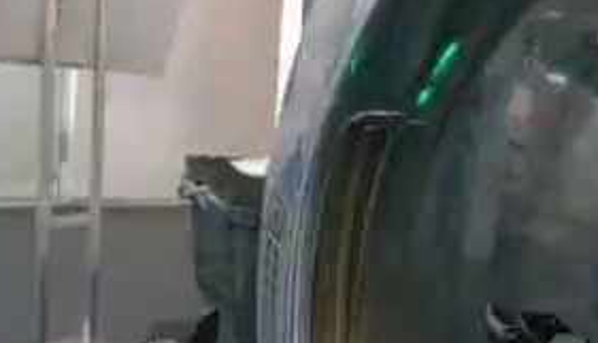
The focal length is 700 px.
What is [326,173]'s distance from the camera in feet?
1.161

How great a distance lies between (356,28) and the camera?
1.068 feet

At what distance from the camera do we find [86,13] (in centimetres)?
146.4

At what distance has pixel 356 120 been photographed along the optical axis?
0.346 m

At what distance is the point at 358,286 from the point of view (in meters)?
0.378

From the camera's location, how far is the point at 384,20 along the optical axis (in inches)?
12.60

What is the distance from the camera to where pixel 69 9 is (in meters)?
1.436
